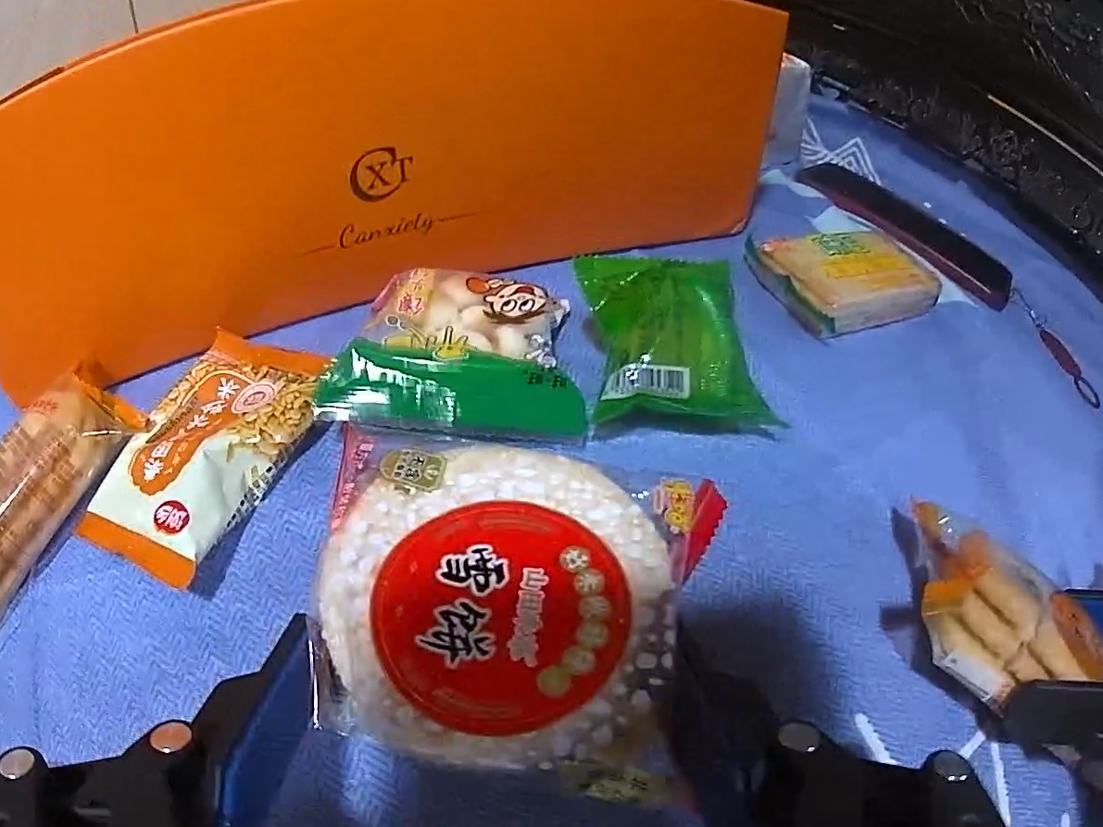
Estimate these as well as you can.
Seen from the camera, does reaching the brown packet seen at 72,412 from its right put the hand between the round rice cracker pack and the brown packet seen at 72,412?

yes

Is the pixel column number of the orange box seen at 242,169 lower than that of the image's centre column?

yes

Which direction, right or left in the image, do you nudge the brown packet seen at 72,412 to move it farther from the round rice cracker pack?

left

